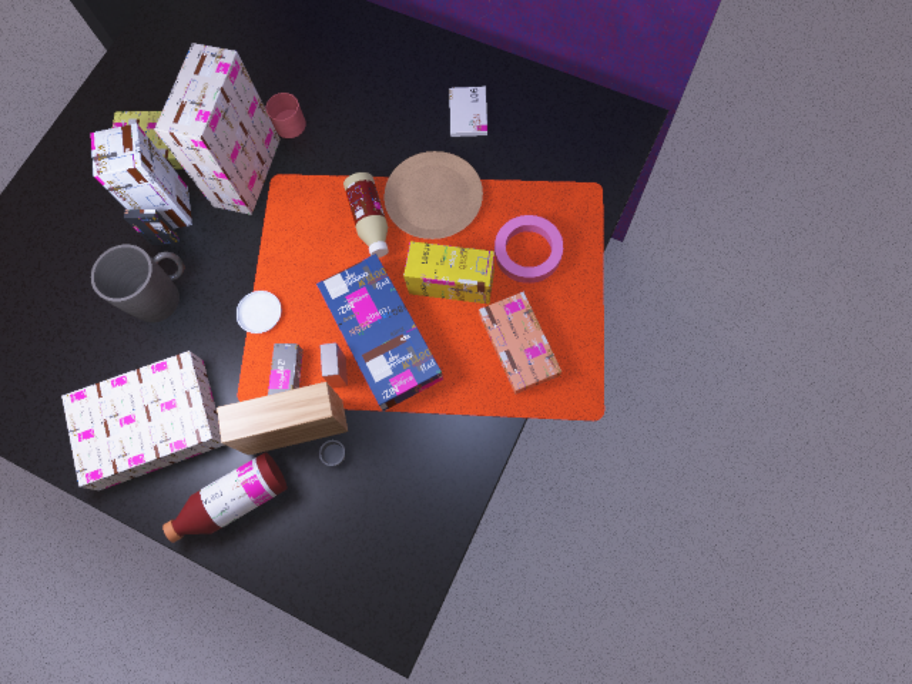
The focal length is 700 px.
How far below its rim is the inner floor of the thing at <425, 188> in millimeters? 9 millimetres
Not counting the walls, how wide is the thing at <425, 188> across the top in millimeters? 164 millimetres
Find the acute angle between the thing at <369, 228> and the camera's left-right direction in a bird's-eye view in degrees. 73 deg
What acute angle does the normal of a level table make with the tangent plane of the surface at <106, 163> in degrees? 90 deg
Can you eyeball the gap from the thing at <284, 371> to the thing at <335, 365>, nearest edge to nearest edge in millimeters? 45 millimetres
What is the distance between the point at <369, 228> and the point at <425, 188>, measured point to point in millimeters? 136 millimetres
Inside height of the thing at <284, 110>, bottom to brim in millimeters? 45 millimetres
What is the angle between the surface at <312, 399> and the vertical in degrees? 90 deg
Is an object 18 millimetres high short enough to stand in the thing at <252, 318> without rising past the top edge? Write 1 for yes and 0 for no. 0
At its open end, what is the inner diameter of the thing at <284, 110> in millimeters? 54 millimetres
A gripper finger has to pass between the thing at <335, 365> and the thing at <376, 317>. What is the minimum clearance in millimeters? 13 millimetres
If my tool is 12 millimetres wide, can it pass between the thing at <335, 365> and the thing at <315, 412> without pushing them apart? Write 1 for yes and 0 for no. 1
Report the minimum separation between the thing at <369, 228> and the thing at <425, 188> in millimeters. 8 millimetres
